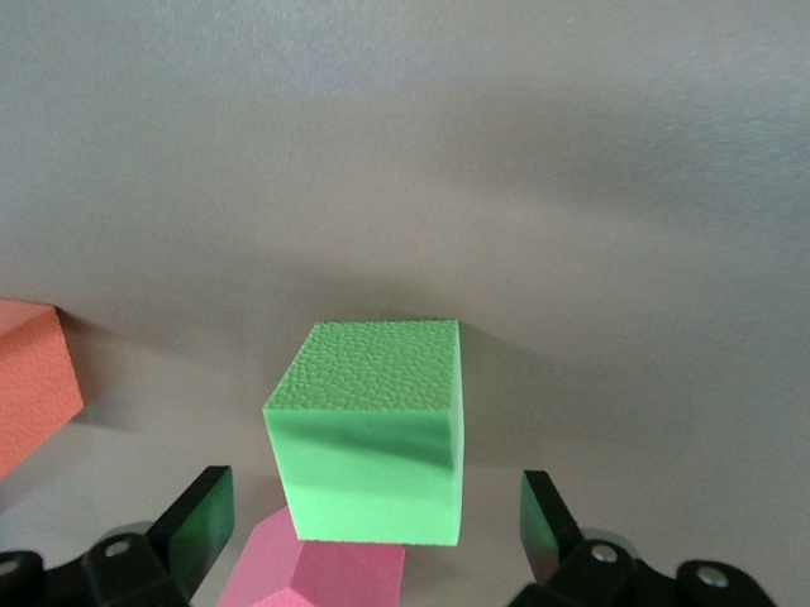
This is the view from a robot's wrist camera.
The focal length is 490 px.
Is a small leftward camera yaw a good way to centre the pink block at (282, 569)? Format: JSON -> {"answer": "yes"}
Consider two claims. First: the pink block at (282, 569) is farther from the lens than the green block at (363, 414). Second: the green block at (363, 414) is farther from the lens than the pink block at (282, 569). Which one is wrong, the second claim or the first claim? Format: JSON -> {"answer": "the second claim"}
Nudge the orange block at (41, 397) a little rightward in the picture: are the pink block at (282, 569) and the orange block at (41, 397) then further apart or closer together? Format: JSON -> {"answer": "closer together"}
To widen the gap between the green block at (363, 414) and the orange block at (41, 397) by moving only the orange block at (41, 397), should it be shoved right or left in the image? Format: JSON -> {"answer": "left"}
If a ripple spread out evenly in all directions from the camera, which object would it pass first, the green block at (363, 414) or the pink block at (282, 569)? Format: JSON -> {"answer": "the green block"}
